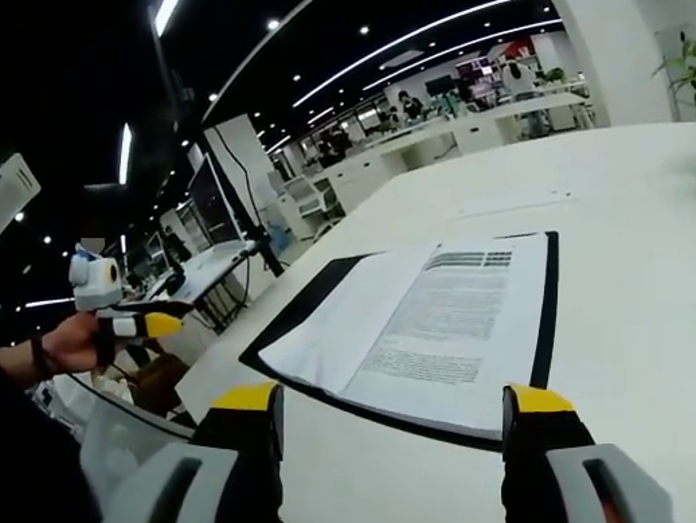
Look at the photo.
whether point (492, 85) is farther from the viewer than point (493, 475)
A) Yes B) No
A
Quick one: depth of point (597, 176)?
A) 27.3 cm B) 19.1 cm C) 56.2 cm D) 39.2 cm
D
Please compute the straight-line distance between point (579, 84) and point (237, 339).
A) 1046.7 cm B) 562.6 cm
B
